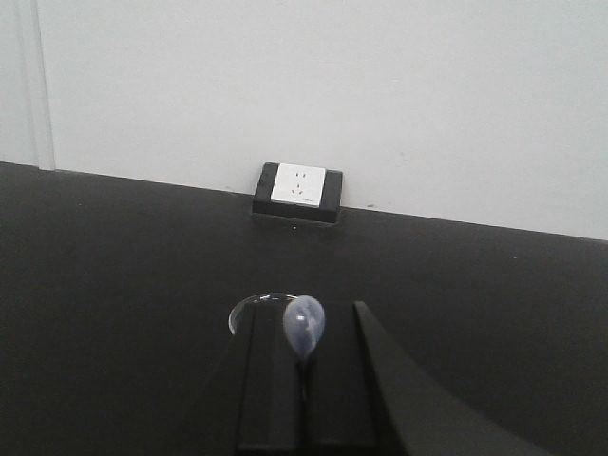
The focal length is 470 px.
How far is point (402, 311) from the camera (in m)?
0.55
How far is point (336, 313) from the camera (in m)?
0.11
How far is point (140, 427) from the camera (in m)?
0.36
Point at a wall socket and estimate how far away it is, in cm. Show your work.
Pixel: (298, 184)
Edge pixels: (274, 181), (322, 188)
Span in pixels = sqrt((322 - 274)^2 + (188 - 181)^2) = 49 px
Real span: about 8.4 cm
Distance = focal length * real span / span in pixels = 470 * 8.4 / 49 = 80.6 cm
